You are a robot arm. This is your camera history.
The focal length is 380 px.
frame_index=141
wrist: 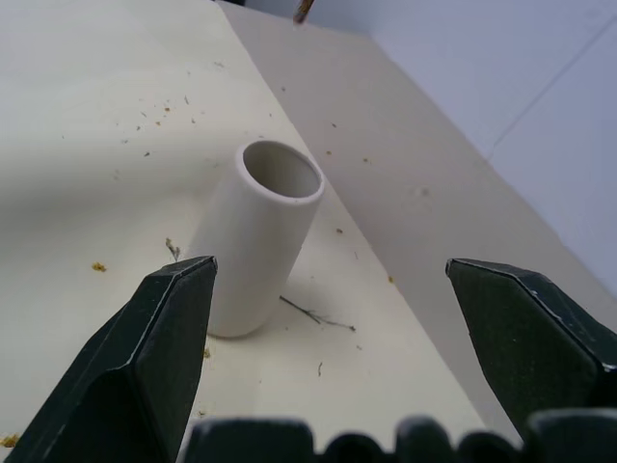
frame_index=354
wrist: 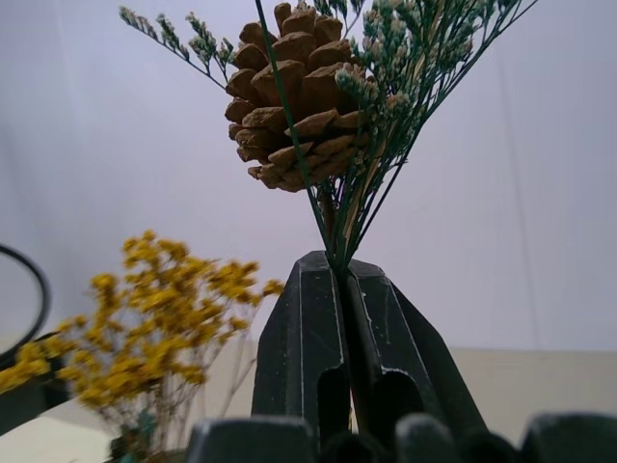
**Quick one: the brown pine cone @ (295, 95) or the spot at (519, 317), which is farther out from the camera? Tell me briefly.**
That would be the spot at (519, 317).

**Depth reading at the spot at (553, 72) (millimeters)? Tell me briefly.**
That's 542 millimeters.

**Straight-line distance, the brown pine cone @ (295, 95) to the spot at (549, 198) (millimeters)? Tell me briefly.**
599 millimeters or so.

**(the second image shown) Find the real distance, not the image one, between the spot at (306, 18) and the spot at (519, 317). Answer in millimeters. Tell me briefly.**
Straight line: 639 millimeters.

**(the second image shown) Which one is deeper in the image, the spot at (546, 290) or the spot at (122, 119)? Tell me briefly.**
The spot at (122, 119) is further.

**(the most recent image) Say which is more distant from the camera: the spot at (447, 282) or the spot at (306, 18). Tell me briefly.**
The spot at (447, 282) is further.

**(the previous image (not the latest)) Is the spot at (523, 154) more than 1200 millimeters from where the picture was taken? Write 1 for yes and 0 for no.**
0

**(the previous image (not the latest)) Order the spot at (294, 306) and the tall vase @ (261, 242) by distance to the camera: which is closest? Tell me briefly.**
Closer: the tall vase @ (261, 242)

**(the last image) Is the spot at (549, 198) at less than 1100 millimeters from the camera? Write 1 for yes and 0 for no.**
1

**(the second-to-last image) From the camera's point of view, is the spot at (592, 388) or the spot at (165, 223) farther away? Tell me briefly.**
Probably the spot at (165, 223).

